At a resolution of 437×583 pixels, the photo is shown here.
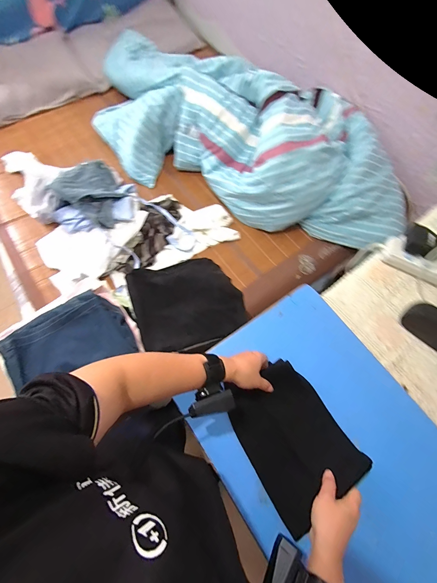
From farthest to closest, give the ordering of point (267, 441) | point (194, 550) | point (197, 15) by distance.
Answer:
point (197, 15) → point (267, 441) → point (194, 550)

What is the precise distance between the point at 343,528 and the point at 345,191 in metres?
0.98

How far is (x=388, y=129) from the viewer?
1.06m

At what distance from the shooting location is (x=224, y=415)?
511 millimetres

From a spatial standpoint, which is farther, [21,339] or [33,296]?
[33,296]

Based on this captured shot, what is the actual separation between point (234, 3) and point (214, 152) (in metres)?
1.34

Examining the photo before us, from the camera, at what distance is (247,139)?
1051mm

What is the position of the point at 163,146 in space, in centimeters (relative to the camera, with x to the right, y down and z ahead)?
(-25.1, -66.5, 117.8)

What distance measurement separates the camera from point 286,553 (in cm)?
34.7

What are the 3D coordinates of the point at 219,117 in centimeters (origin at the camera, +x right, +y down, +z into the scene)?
(0.3, -67.0, 99.4)

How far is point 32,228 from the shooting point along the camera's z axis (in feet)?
3.57

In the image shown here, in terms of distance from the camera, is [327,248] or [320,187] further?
[327,248]

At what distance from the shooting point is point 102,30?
1.47 metres

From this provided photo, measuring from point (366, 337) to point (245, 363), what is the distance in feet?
1.09

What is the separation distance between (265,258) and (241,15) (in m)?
1.70

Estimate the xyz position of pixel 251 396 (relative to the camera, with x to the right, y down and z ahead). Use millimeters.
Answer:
(66, 209, 514)

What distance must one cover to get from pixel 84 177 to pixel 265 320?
3.052ft

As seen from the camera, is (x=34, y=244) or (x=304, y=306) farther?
(x=34, y=244)

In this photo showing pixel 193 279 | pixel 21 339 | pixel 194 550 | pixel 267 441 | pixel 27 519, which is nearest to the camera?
pixel 27 519

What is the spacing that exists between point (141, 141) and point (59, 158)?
0.51 m

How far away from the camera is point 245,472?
1.568 ft

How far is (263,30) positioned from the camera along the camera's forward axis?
5.313 ft

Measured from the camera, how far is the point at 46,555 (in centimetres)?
13.7
